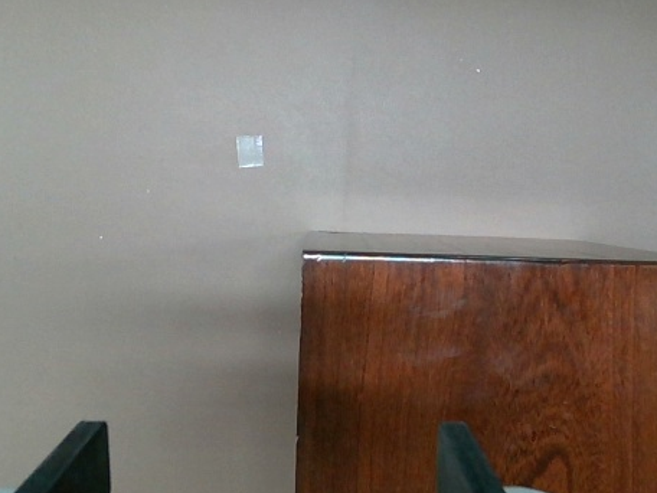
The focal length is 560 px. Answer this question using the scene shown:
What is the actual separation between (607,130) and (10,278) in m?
0.59

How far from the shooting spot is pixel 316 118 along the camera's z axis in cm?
53.0

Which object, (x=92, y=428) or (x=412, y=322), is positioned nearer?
(x=92, y=428)

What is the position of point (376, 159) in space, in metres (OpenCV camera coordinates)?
(0.046, -0.083, 0.534)

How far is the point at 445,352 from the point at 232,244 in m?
0.27

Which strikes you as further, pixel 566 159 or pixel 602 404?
pixel 566 159

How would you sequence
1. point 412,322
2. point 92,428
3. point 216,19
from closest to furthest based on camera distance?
point 92,428, point 412,322, point 216,19

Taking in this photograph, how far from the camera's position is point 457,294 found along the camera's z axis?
333mm

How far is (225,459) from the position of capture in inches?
21.81

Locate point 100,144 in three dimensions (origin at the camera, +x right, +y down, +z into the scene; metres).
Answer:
(-0.219, -0.098, 0.525)

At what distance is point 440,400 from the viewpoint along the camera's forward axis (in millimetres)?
338

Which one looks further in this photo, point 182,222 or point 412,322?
point 182,222

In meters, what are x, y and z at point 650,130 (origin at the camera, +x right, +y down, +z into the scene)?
(0.308, -0.111, 0.538)

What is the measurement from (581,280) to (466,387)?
0.305ft

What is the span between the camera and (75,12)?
51.4 cm

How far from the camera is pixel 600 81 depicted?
533 millimetres

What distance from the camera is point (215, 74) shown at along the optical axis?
523 mm

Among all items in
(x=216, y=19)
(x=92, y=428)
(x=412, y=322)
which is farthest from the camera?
(x=216, y=19)

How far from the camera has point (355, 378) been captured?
336mm

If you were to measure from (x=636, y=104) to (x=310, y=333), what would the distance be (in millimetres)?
411

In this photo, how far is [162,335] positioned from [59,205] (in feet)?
0.53

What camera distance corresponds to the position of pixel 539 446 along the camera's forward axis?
0.34m

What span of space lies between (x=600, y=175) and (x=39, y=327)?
56.4 cm
